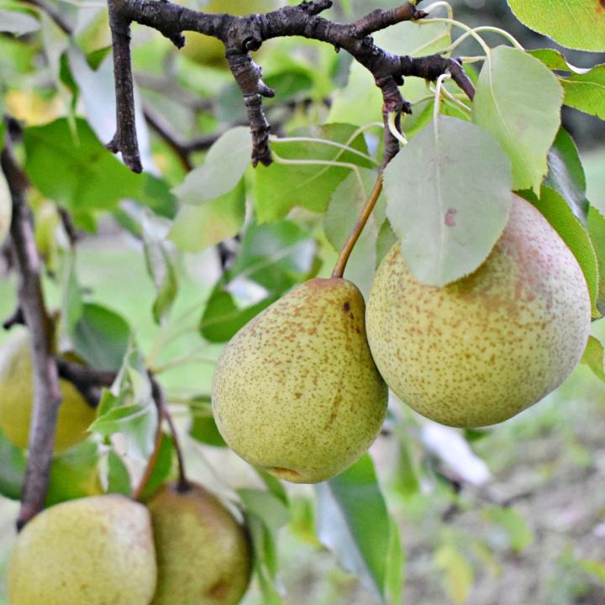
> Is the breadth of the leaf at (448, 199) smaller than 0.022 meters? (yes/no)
no
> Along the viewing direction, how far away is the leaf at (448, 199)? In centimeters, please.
It's about 41.0 centimeters away.
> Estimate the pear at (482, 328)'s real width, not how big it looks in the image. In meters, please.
Around 0.069 meters across.
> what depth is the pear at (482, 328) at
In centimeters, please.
The depth is 40.8 centimeters.
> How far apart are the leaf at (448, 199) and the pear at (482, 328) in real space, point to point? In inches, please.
They're about 1.6 inches apart.
